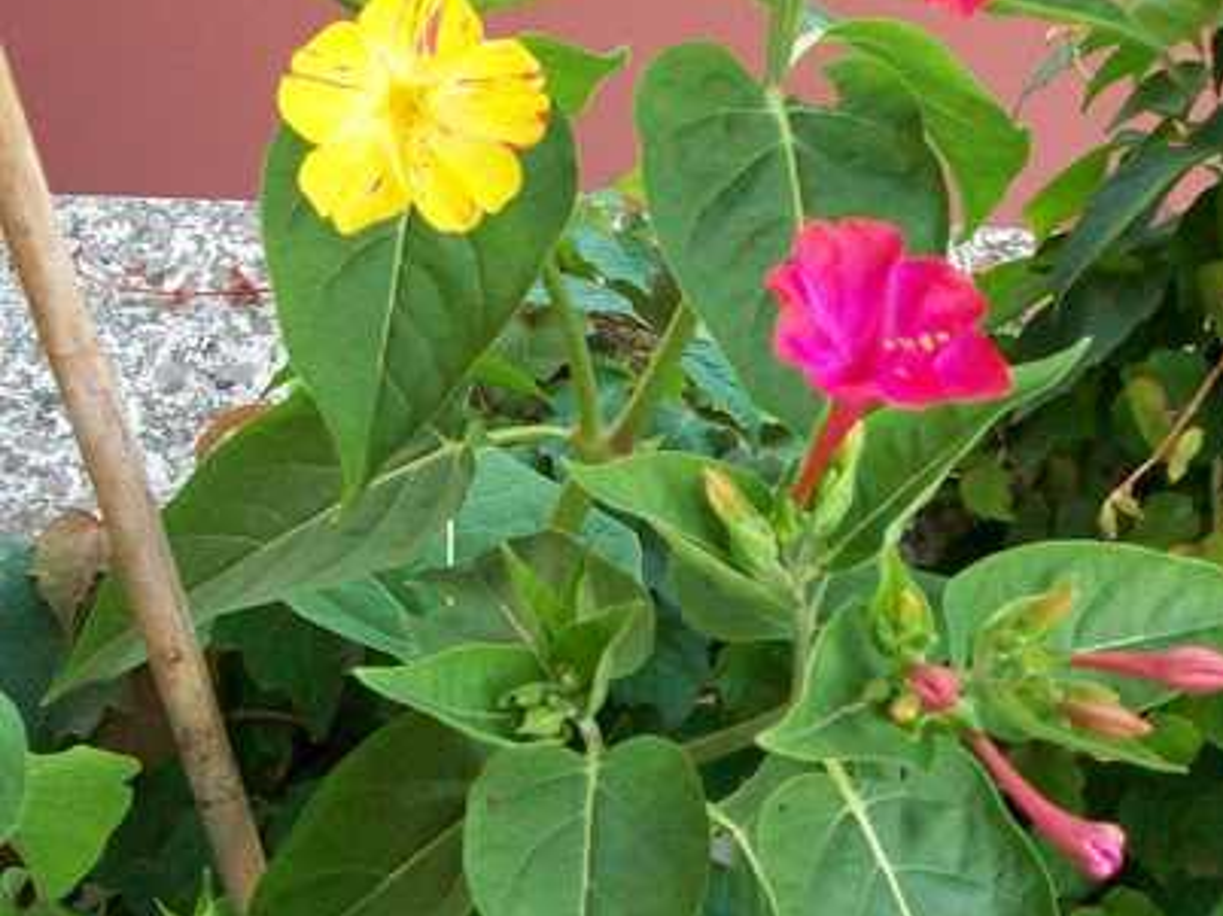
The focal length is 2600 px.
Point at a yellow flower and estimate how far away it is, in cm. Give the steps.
Position in the image: (412, 111)
Endpoints: (296, 132), (543, 89)
Size in the image = √((543 − 296)² + (132 − 89)²) = 251 px
Real size ≈ 2.9 cm
Distance from the camera = focal length × real size / size in the image = 2600 × 2.9 / 251 = 30.0 cm
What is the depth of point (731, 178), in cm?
33.2
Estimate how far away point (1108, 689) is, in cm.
33.0
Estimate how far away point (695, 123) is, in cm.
33.4
